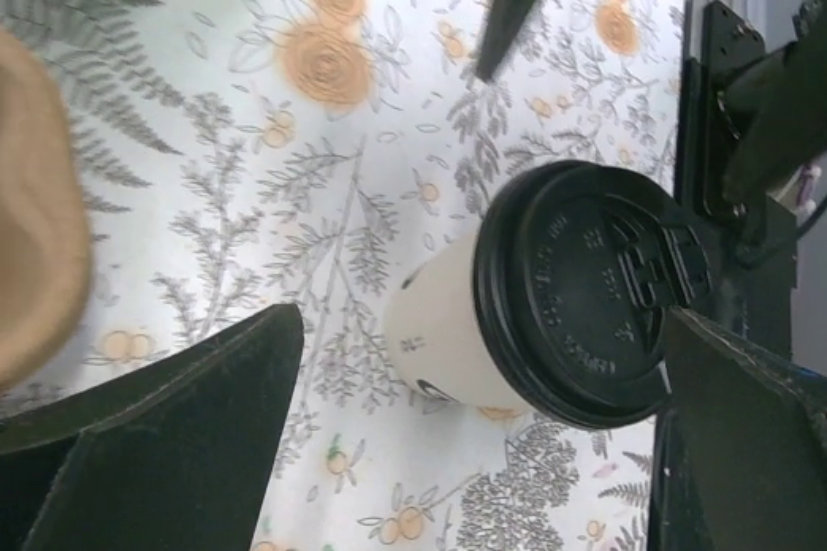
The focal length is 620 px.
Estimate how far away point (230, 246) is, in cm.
25.0
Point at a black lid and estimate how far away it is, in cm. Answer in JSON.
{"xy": [586, 249], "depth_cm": 19.2}
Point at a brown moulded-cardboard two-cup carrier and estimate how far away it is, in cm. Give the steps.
Position in the image: (41, 225)
Edges: (41, 64), (41, 364)
Size in the image = 364 - 64 = 300 px
Physical size ≈ 8.2 cm
Depth = focal length × physical size / size in the image = 620 × 8.2 / 300 = 16.9 cm
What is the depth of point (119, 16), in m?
0.249
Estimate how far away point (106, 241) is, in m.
0.226
